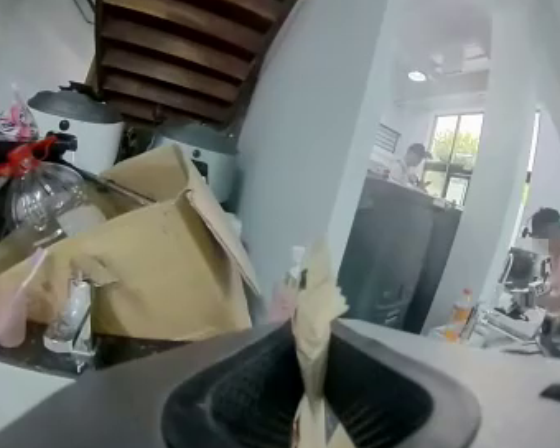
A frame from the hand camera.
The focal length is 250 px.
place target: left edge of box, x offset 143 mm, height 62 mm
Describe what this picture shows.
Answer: A dark gripper holds a thin tan item in front of a cluttered surface with a cardboard box and bottles, with a wooden staircase above and people in the rooms behind.
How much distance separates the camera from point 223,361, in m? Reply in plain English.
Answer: 0.07 metres or so.
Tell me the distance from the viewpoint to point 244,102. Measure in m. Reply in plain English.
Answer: 2.35 metres, roughly.
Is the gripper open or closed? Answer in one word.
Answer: Closed
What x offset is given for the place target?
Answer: The x offset given is 143 mm.
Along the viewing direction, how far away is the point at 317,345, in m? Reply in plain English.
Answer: Somewhere near 0.09 metres.
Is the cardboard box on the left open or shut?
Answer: The cardboard box is open, with its flaps sticking out.
